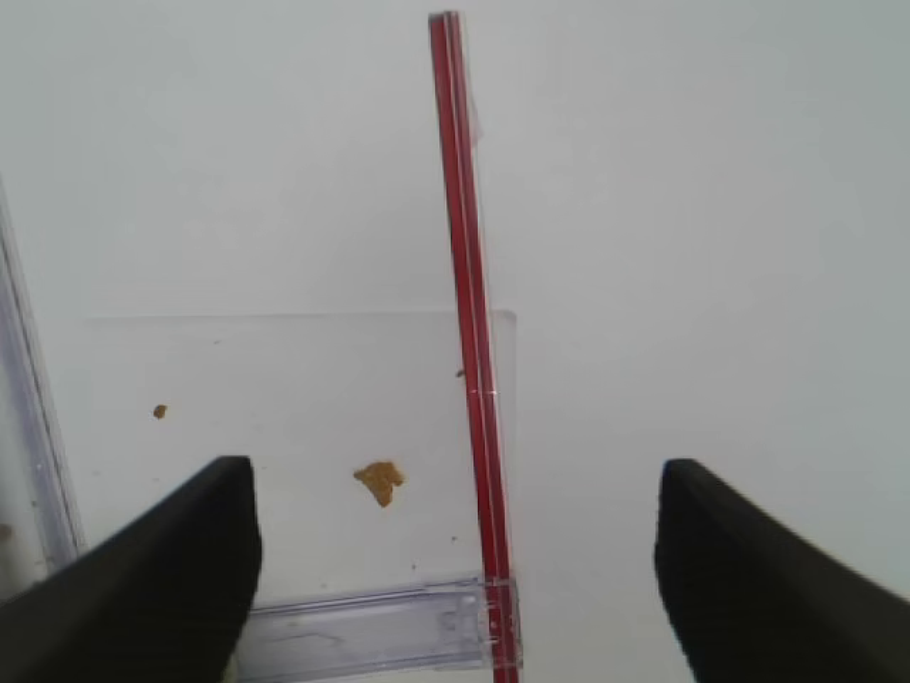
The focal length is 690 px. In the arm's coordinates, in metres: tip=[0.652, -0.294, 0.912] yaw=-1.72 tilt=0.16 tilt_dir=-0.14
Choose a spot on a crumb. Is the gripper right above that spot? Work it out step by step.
Crumb: pixel (380, 475)
Going straight down, the gripper lands at: (455, 325)
Error right in the picture ≈ -0.028 m
Error up in the picture ≈ -0.060 m
Picture right, in the arm's axes = (cos(yaw), sin(yaw)) = (cos(-1.72), sin(-1.72)) = (-0.149, -0.989)
Picture up, in the arm's axes = (-sin(yaw), cos(yaw)) = (0.989, -0.149)
Move = error right × picture right + error up × picture up = -0.028 × (-0.149, -0.989) + (-0.060) × (0.989, -0.149) = (-0.055, 0.037) m
New position = tip + move = (0.652, -0.294) + (-0.055, 0.037) = (0.597, -0.257) m
Length of the move = √((-0.055)² + 0.037²) = 0.066 m
Lined up (within 0.02 m)? 0.066 ≥ 0.02, so no
